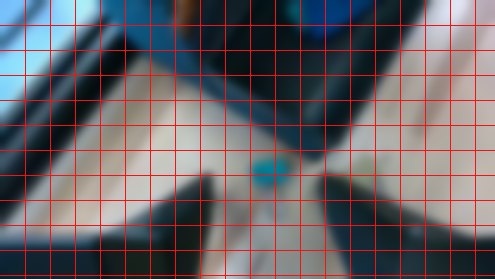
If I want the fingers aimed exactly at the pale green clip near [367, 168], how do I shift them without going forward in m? 0.04 m to the right, 0.01 m up
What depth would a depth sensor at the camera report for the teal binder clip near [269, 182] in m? roughly 0.11 m
